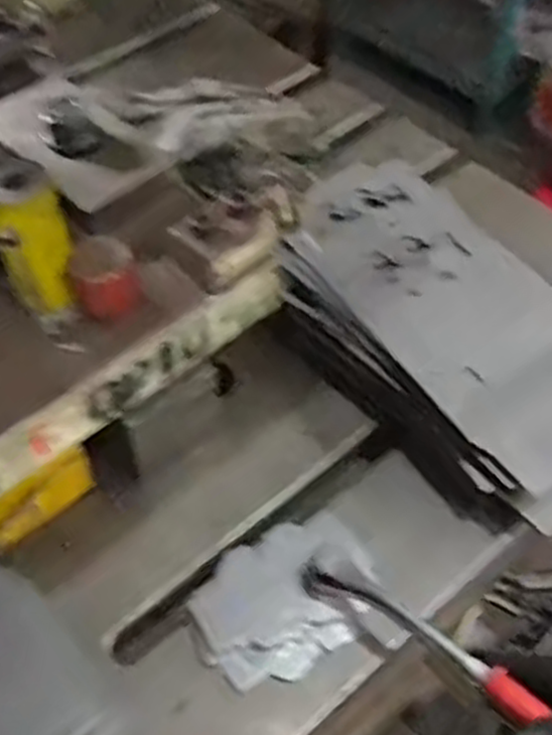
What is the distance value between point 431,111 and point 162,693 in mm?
2338

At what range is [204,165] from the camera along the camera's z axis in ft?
2.538

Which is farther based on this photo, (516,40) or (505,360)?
(516,40)

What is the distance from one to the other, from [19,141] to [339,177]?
271 millimetres

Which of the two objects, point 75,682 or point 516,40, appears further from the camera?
point 516,40

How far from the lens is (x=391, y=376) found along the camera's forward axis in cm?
59.7

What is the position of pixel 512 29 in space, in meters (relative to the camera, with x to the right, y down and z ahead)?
(0.754, -1.082, 2.611)

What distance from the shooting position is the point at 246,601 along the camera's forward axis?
1.721ft

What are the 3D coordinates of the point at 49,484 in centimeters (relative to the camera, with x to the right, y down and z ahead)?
(-15.3, 7.9, 53.7)

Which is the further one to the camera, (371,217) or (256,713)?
(371,217)

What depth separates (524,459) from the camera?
1.835 ft

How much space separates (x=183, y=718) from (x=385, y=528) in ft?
0.637

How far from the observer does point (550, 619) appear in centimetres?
80.5

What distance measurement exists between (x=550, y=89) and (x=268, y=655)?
244.2 centimetres

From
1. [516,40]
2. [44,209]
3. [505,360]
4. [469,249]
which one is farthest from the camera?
[516,40]

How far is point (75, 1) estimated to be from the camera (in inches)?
39.31

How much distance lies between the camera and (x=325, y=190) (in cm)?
69.6

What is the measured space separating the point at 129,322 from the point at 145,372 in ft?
0.113

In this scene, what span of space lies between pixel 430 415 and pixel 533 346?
97 millimetres

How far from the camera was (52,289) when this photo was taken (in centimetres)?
51.2

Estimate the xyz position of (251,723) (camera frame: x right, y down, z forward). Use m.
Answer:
(-0.016, 0.223, 0.501)

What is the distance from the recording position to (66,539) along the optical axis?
557mm

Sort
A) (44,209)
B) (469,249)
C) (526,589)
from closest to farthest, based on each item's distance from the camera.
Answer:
(44,209)
(469,249)
(526,589)
